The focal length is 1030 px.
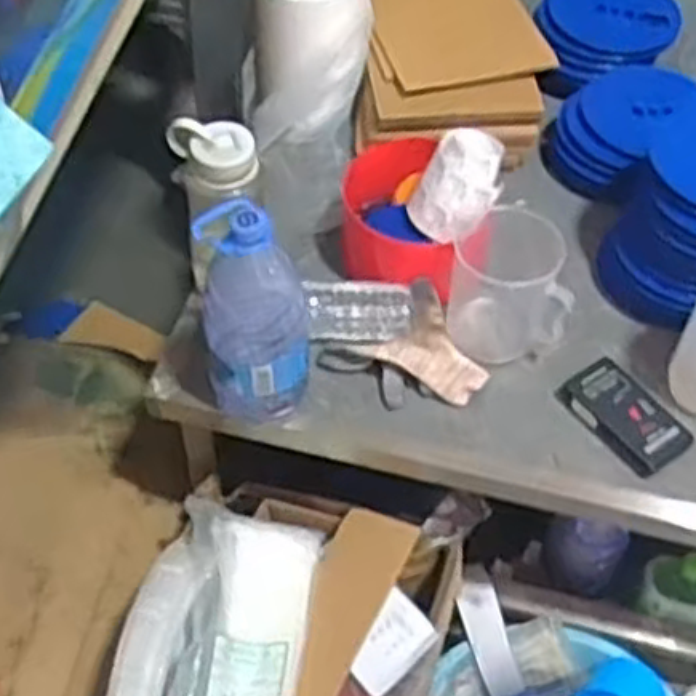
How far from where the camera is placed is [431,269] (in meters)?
1.112

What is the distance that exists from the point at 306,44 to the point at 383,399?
0.450m

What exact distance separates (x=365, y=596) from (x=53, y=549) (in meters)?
0.381

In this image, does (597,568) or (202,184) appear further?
(597,568)

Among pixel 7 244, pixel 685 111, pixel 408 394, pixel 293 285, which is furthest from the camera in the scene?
pixel 685 111

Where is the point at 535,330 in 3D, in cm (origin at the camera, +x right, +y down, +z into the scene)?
(19.5, -1.8, 108.6)

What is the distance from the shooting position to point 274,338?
3.269ft

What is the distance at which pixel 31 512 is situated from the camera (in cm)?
122.9

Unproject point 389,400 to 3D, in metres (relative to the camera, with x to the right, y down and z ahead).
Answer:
(0.043, 0.055, 1.081)

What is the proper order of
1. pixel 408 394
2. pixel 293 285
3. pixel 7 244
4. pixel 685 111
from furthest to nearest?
pixel 685 111 > pixel 408 394 > pixel 293 285 > pixel 7 244

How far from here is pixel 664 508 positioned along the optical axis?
40.46 inches

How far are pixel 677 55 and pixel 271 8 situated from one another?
2.079 ft

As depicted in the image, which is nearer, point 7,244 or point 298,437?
point 7,244

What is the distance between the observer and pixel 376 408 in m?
1.084

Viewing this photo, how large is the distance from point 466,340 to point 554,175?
11.08 inches

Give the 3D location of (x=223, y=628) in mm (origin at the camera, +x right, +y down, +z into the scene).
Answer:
(-128, 288, 1044)

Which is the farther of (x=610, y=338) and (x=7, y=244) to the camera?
(x=610, y=338)

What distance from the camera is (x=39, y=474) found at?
4.126ft

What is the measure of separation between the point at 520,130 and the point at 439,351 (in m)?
0.341

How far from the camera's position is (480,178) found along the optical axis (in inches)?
43.10

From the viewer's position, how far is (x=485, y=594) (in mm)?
1245

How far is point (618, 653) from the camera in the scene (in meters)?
1.238

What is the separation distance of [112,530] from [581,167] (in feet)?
2.328
